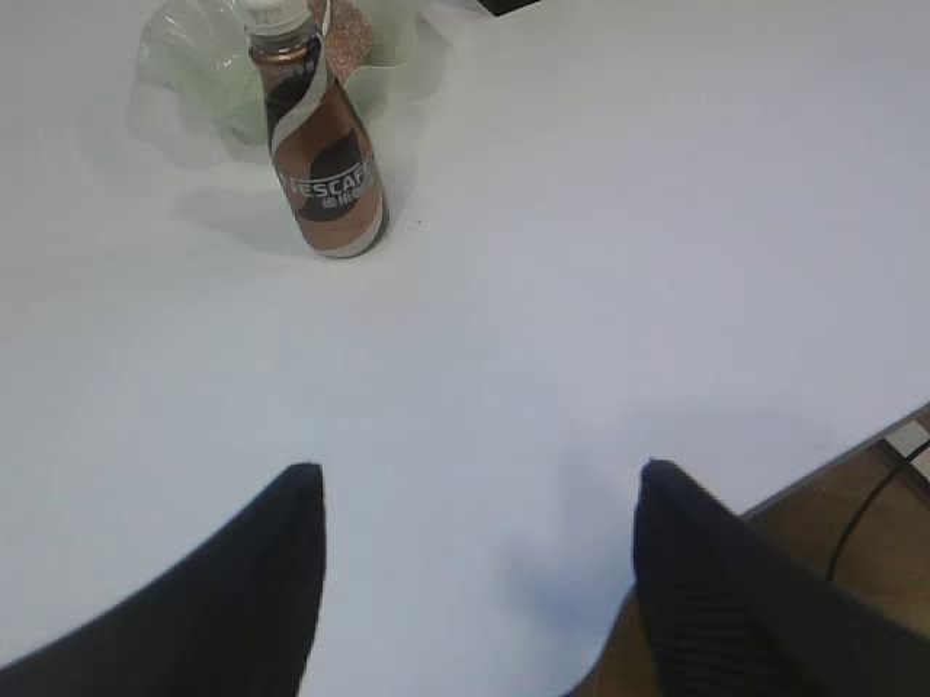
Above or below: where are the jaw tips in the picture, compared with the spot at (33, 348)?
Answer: Below
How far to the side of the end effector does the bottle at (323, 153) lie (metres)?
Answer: Left: 0.082 metres
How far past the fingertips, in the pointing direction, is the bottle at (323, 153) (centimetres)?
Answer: 29.3 centimetres
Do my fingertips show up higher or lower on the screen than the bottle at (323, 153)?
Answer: Lower
